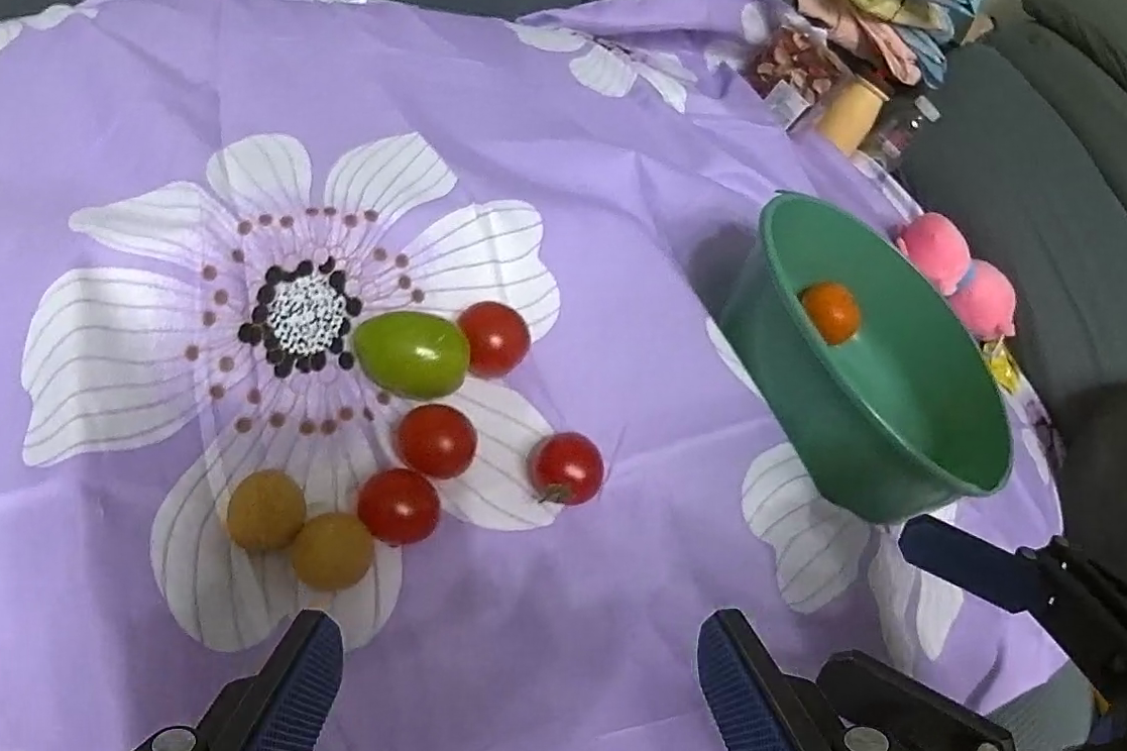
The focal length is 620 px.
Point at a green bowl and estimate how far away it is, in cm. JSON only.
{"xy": [880, 452], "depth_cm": 24.3}
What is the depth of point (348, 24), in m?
0.378
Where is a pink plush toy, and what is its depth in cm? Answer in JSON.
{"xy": [930, 238], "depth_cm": 56.0}
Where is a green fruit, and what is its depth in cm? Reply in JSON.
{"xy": [415, 352], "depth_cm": 22.8}
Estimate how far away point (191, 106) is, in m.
0.267
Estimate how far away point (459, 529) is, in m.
0.227
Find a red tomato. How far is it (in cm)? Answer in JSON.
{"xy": [398, 503], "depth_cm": 19.9}
